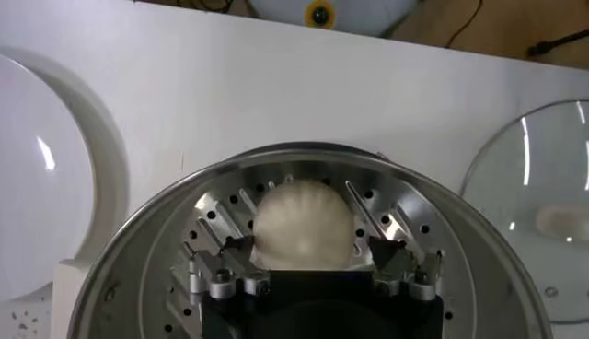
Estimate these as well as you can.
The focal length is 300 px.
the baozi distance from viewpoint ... 7.8 in
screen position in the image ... not visible
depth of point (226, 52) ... 14.5 in
